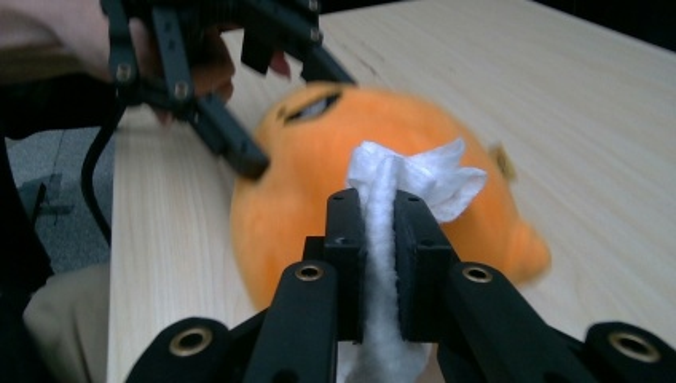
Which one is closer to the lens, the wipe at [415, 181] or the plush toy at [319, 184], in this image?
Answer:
That would be the wipe.
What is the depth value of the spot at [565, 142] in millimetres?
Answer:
Roughly 289mm from the viewpoint.
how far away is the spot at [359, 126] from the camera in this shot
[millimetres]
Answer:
I'd estimate 140mm.
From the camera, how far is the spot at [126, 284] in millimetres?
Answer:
Around 201mm.
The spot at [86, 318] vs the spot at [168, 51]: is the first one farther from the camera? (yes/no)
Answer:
yes
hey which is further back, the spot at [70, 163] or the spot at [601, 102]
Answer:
I'd go with the spot at [70, 163].
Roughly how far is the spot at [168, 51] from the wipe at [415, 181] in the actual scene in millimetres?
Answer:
Around 121mm, point to point.
